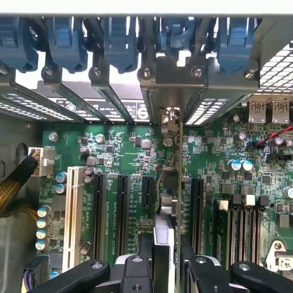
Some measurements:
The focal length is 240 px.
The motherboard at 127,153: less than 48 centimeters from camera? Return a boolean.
True

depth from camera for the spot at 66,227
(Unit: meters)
I'd estimate 0.193 meters.

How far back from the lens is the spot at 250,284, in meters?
It's 0.092 meters away.

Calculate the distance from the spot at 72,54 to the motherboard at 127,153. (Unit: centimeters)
I get 12.7 centimeters.

